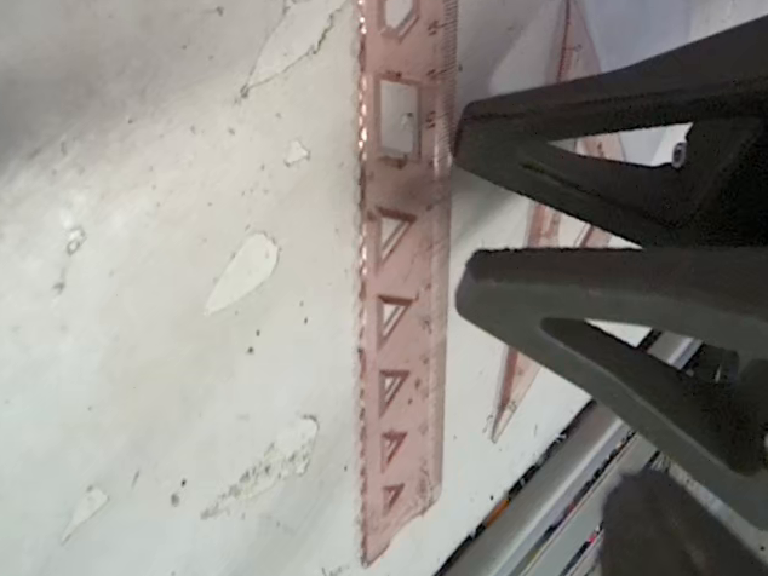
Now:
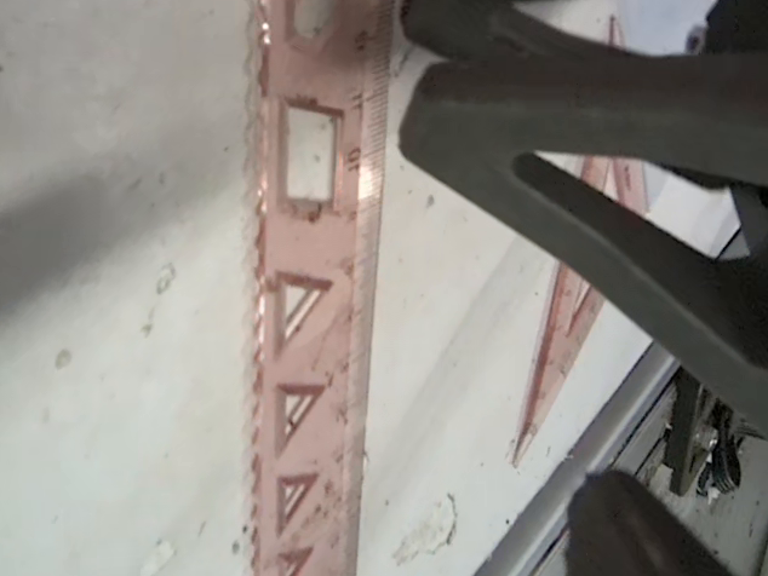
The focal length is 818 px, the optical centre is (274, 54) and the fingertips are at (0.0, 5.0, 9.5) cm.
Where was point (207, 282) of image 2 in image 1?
[121, 245]
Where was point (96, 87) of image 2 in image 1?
out of view
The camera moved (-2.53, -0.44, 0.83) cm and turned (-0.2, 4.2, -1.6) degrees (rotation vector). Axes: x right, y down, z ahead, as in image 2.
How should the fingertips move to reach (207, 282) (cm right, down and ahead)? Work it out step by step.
Match in image 1: (121, 245)
Lens distortion: small
With the camera's turn undone = (121, 245) rotated by (0.2, -4.2, 1.6) degrees = (53, 240)
Shift in x = 53 - 207 = -154 px
Pixels from centre = 53 - 274 = -221 px
Depth = (focal length * move right - pixels from centre * move ahead) / shift = (818 * (-2.53) - (-221) * 0.83) / (-154) = (-2069.54 - (-183.43)) / (-154) = -1886.11 / (-154) = 12.2 cm
Right of the camera ≈ -1.0 cm
Down from the camera ≈ 3.2 cm
Offset = (right, down, depth) - fingertips = (-1.0, 3.2, 12.2) - (0.0, 5.0, 9.5) = (-1.0, -1.8, 2.7) cm
Is that point where the fingertips would close? no
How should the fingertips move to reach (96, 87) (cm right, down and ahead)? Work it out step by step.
Match in image 1: out of view, so can't triangulate
Estimated depth ≈ 10.0 cm
Right of the camera = (x - centre x) * depth / focal length = (96 - 274) * 10.0 / 818 = -2.2 cm
Down from the camera = (y - centre y) * depth / focal length = (87 - 54) * 10.0 / 818 = 0.4 cm
Offset = (right, down, depth) - fingertips = (-2.2, 0.4, 10.0) - (0.0, 5.0, 9.5) = (-2.2, -4.6, 0.5) cm
Is that point where the fingertips would close? no
